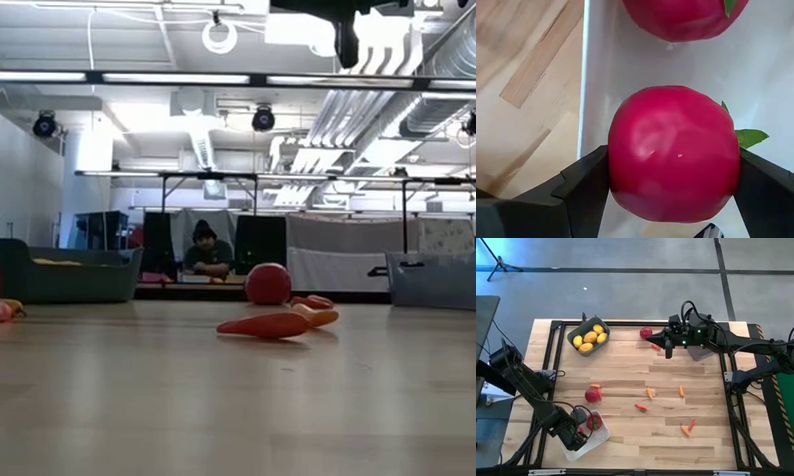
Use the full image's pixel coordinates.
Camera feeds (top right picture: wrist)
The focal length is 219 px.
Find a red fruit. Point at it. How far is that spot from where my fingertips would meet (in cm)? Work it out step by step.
Where the fingertips would meet: at (670, 156), depth ≈ 11.0 cm
Red fruit: at (672, 162), depth ≈ 8.0 cm
Ahead = object depth − fingertip depth = 8.0 − 11.0 = -3.0 cm
Right of the fingertips ≈ -0.2 cm
Down from the fingertips ≈ -0.3 cm
Straight-line distance = √(ahead² + right² + down²) = √((-3.0)² + (-0.2)² + (-0.3)²) = 3.0 cm
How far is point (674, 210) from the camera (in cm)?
8.3
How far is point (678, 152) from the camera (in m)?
0.08
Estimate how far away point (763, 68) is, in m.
0.17
